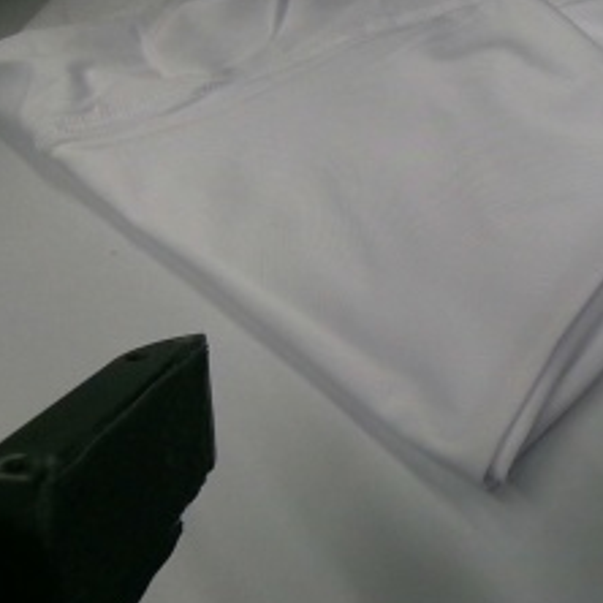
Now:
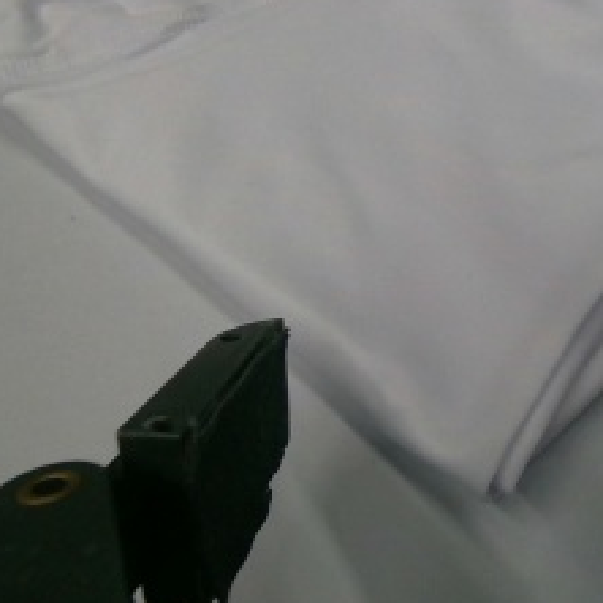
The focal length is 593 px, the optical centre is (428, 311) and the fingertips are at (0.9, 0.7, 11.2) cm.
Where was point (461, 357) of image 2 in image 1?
[456, 368]
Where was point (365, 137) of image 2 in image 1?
[372, 183]
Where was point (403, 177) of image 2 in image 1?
[405, 217]
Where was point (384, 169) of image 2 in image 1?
[388, 211]
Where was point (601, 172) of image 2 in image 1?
[574, 213]
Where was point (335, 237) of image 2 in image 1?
[347, 269]
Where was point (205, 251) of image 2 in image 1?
[235, 281]
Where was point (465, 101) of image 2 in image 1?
[458, 153]
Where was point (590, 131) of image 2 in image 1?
[565, 178]
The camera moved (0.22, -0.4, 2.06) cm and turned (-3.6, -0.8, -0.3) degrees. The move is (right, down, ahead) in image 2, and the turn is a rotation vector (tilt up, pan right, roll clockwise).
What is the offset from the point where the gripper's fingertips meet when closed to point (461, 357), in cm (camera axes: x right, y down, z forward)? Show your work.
Match in image 1: (456, 368)
Lens distortion: small
With the camera's turn undone = (456, 368) rotated by (3.6, 0.8, 0.3) degrees = (464, 331)
Parallax in y = 331 - 357 = -26 px
Pixels from centre = 331 - 311 = 20 px
Depth = (focal length * move down - pixels from centre * move ahead) / parallax = (593 * (-0.4) - 20 * 2.06) / (-26) = (-237.2 - 41.2) / (-26) = -278.4 / (-26) = 10.7 cm
Right of the camera = (x - centre x) * depth / focal length = (461 - 428) * 10.7 / 593 = 0.6 cm
Down from the camera = (y - centre y) * depth / focal length = (357 - 311) * 10.7 / 593 = 0.8 cm
From the fingertips = (right, down, depth) - fingertips = (0.6, 0.8, 10.7) - (0.9, 0.7, 11.2) = (-0.3, 0.1, -0.5) cm
If I closed now, would that point be between the fingertips? yes
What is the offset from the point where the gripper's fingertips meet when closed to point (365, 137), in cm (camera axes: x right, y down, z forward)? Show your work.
Match in image 1: (372, 183)
Lens distortion: small
With the camera's turn undone = (372, 183) rotated by (3.6, 0.8, 0.3) degrees = (380, 143)
Parallax in x = 380 - 365 = 15 px
Pixels from centre = 380 - 428 = -48 px
Depth = (focal length * move right - pixels from centre * move ahead) / parallax = (593 * 0.22 - (-48) * 2.06) / 15 = (130.46 - (-98.88)) / 15 = 229.34 / 15 = 15.3 cm
Right of the camera = (x - centre x) * depth / focal length = (365 - 428) * 15.3 / 593 = -1.6 cm
Down from the camera = (y - centre y) * depth / focal length = (137 - 311) * 15.3 / 593 = -4.5 cm
From the fingertips = (right, down, depth) - fingertips = (-1.6, -4.5, 15.3) - (0.9, 0.7, 11.2) = (-2.5, -5.2, 4.1) cm
If I closed now, would that point be between the fingertips? no
